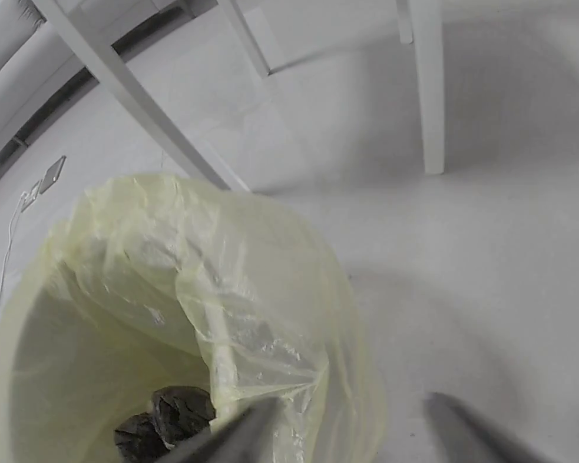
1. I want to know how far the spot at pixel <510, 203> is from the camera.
Roughly 31.6 cm.
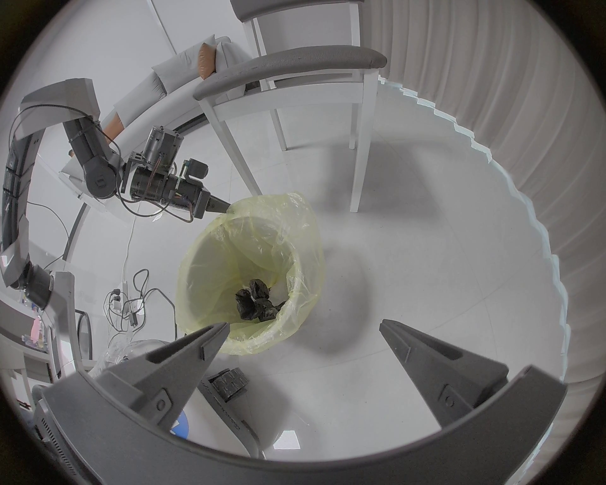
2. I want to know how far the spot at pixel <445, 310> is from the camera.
Roughly 36.0 cm.
